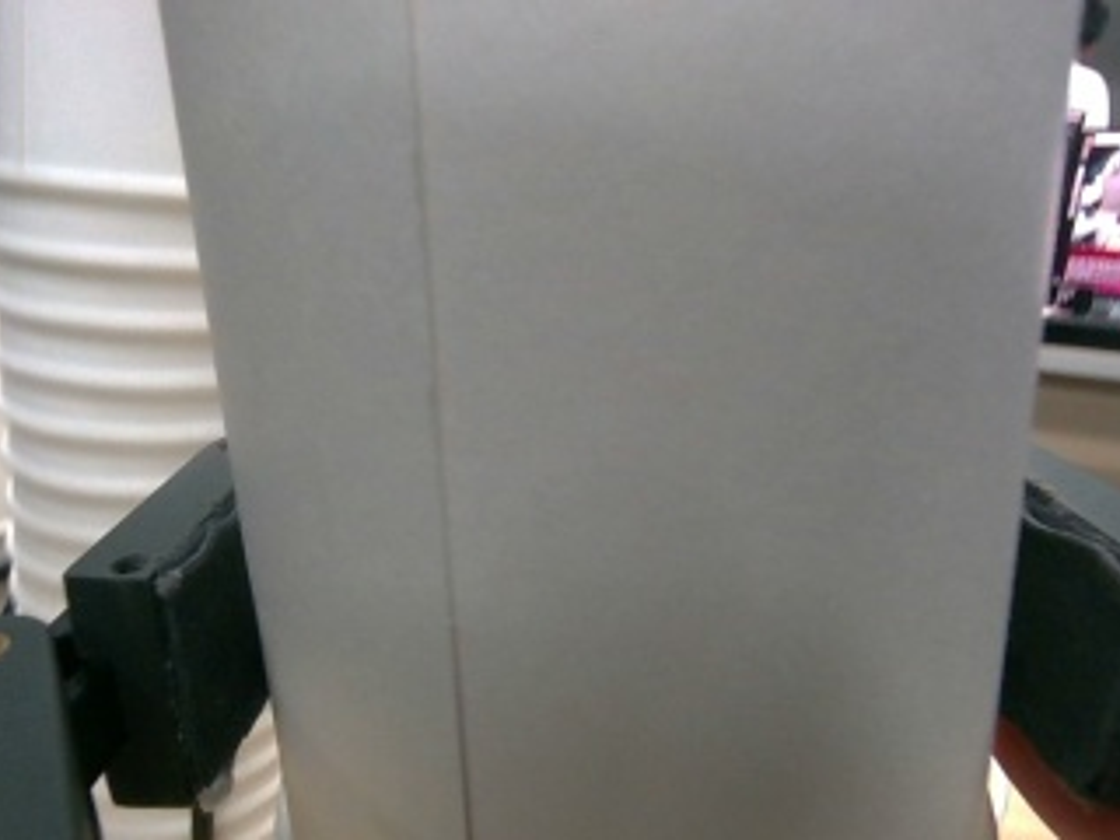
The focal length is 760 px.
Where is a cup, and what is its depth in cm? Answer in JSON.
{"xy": [649, 351], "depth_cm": 4.8}
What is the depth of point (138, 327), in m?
0.183
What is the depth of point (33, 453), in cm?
19.6
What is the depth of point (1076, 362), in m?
1.380
